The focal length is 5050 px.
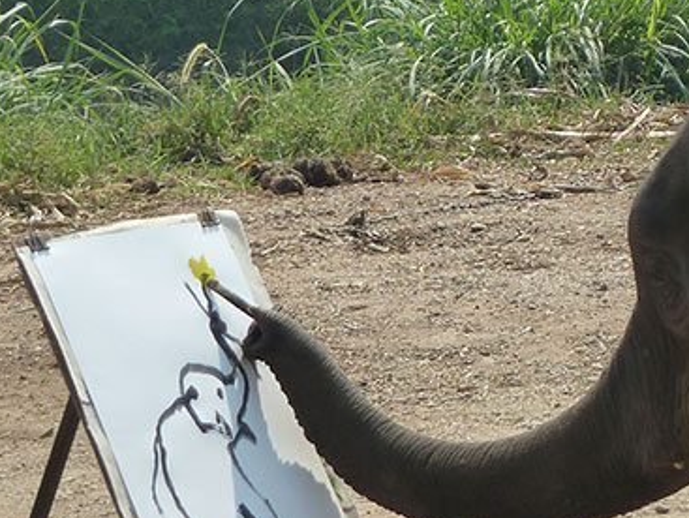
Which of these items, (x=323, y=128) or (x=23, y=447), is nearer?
(x=23, y=447)

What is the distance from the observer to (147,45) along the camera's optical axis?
104ft

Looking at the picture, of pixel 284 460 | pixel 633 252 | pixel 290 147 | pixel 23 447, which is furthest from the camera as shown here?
pixel 290 147

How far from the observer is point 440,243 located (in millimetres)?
19848

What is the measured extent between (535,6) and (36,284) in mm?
13887

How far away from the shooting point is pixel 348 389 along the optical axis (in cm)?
991

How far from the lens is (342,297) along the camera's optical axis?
18.8m

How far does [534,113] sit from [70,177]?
245 centimetres

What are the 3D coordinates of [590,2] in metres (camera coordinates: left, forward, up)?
(-1.18, 24.15, 1.22)

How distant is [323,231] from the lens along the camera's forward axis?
20.1 metres

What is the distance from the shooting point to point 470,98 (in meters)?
23.2

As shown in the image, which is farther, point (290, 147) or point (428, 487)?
point (290, 147)

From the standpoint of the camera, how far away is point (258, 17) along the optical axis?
3178 cm

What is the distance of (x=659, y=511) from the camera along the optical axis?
14909 mm

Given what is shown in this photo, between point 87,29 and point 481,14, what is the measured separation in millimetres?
8260

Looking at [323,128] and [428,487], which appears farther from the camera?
[323,128]

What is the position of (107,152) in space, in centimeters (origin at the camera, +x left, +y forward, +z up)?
(106, 2262, 47)

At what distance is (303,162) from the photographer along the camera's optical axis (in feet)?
71.2

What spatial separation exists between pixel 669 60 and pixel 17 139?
12.8ft

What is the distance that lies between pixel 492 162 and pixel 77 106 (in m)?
2.92

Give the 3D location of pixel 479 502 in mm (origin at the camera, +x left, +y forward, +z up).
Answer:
(-251, 9361, -451)

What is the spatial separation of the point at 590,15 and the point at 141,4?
28.6ft

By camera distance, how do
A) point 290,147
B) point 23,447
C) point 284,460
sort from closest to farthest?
point 284,460
point 23,447
point 290,147
